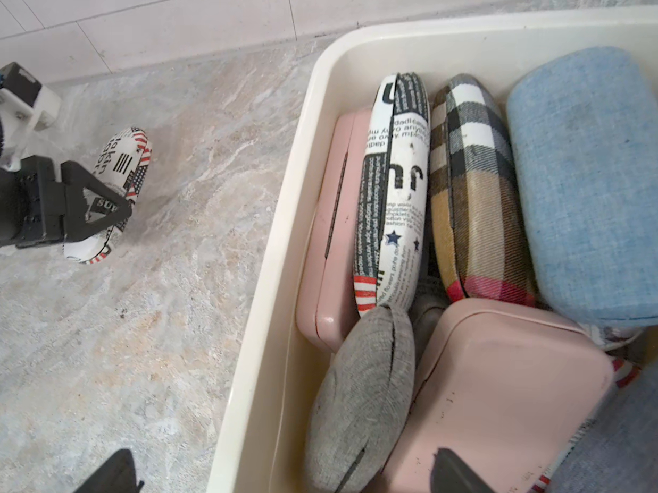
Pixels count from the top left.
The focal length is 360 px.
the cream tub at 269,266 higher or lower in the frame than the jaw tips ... Higher.
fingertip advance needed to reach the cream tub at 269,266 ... 0.12 m.
